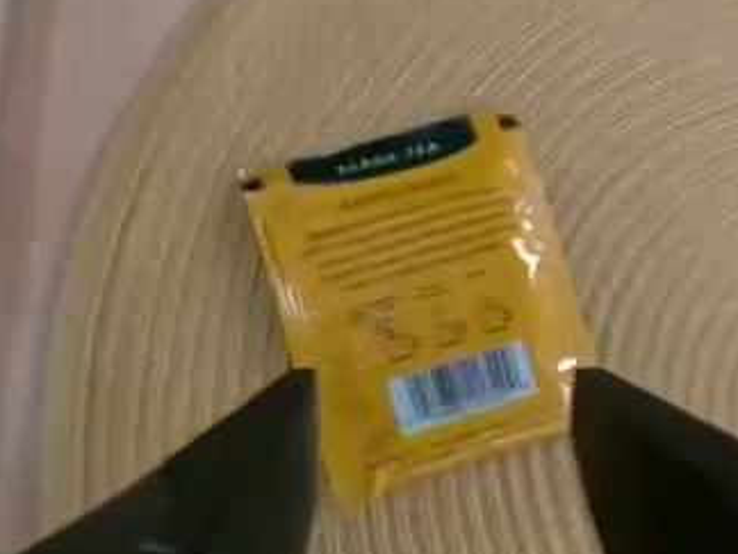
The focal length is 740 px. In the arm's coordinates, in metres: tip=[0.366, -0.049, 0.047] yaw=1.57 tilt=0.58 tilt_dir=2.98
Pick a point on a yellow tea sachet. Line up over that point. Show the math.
Yellow tea sachet: at (413, 299)
Spot straight below the gripper: (414, 419)
Offset right in the image ≈ 0.000 m
Offset up in the image ≈ 0.025 m
Image right, in the arm's axes = (cos(yaw), sin(yaw)) = (cos(1.57), sin(1.57)) = (0.001, 1.000)
Image up, in the arm's axes = (-sin(yaw), cos(yaw)) = (-1.000, 0.001)
Move = offset right * image right + offset up * image up = 0.000 * (0.001, 1.000) + 0.025 * (-1.000, 0.001) = (-0.025, 0.000) m
Target = tip + move = (0.366, -0.049) + (-0.025, 0.000) = (0.341, -0.049) m
Distance to move = sqrt((-0.025)^2 + 0.000^2) = 0.025 m
Lined up to begin with (within 0.02 m)? 0.025 >= 0.02, so no
